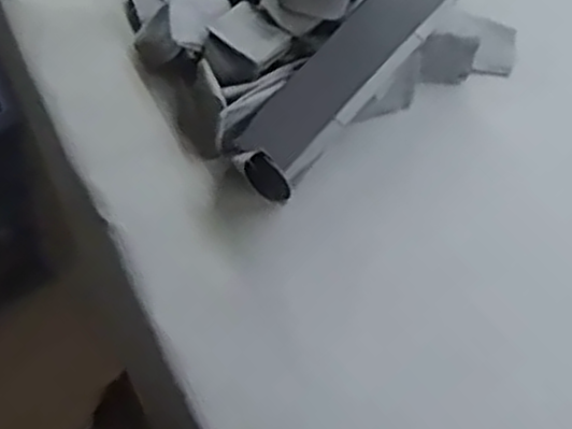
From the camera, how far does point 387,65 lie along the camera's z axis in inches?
21.26

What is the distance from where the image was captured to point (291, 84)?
1.760 ft

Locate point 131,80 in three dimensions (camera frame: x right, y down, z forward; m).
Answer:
(-0.111, -0.096, 0.570)

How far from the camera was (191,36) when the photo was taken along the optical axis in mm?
545

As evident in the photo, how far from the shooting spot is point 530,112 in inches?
27.90

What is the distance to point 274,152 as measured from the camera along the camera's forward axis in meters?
0.529

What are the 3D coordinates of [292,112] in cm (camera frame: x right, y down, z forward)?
(0.2, -6.7, 53.3)

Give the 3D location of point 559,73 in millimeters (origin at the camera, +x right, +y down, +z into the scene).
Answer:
(217, -117, 702)

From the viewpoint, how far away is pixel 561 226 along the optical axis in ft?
2.273

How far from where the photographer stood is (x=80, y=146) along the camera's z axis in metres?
0.540

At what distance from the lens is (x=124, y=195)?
531mm

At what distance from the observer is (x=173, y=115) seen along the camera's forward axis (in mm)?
572
